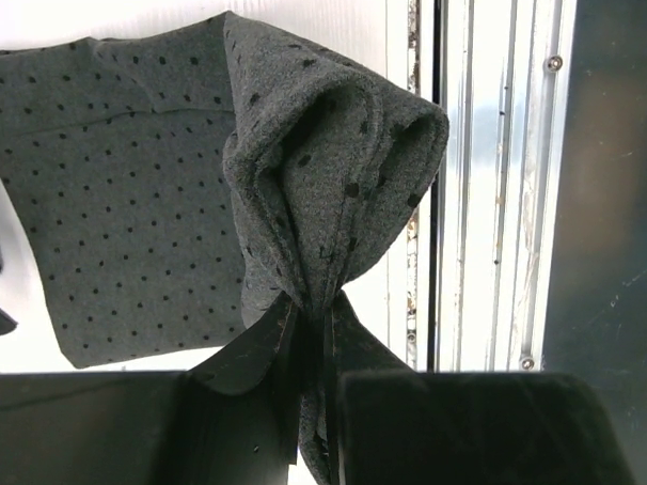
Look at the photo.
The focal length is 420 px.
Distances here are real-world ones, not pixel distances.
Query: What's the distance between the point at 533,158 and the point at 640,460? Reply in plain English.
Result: About 0.307 metres.
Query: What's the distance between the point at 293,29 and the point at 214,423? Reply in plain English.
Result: About 0.305 metres.
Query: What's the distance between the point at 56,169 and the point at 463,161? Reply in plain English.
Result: About 0.309 metres.
